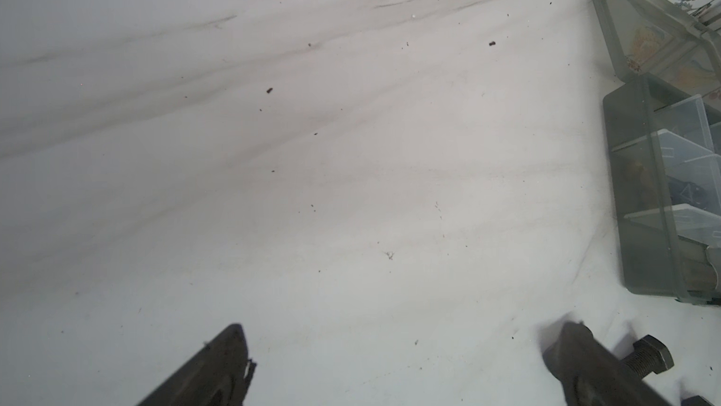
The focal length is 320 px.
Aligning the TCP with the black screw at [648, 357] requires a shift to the right.
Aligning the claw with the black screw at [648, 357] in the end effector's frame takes 0.190 m right and 0.149 m down.
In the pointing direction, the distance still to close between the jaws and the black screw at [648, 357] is 0.093 m.
